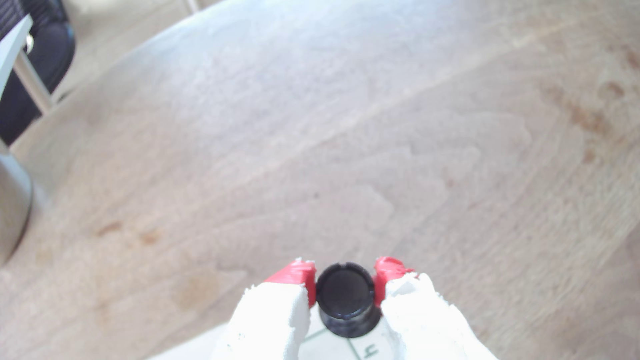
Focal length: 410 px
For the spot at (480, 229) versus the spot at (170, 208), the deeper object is the spot at (170, 208).
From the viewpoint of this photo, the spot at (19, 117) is 33.8 in away.
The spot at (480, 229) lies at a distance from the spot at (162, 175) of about 7.3 in.
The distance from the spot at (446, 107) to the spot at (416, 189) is 2.4 in.
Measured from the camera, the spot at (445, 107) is 9.2 in away.
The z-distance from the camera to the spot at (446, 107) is 9.2 in.
